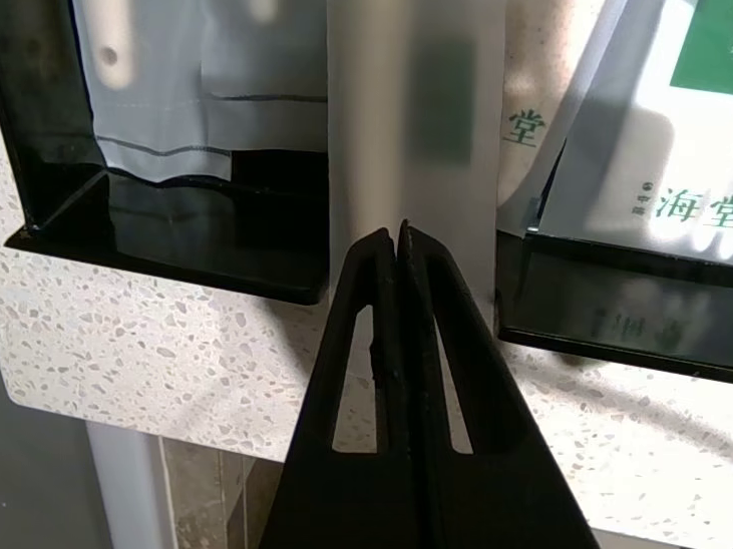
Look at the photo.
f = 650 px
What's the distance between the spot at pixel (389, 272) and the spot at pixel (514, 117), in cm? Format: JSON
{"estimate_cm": 6.3}
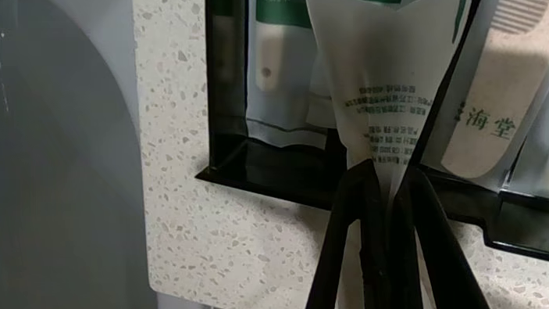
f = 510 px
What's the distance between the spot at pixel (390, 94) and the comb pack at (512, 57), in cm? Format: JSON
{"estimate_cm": 9.8}
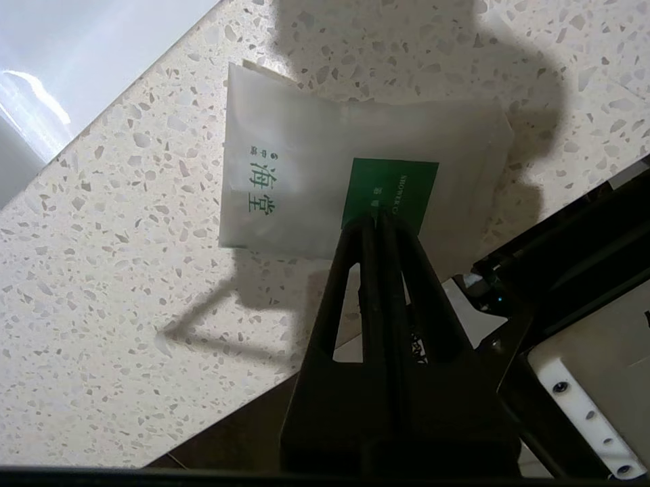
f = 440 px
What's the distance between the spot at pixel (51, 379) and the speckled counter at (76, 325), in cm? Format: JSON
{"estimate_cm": 3.5}
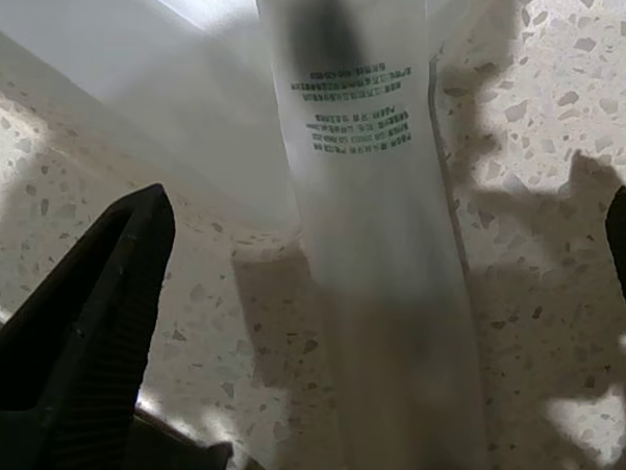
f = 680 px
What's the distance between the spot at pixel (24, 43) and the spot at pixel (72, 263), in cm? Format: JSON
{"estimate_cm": 10.4}
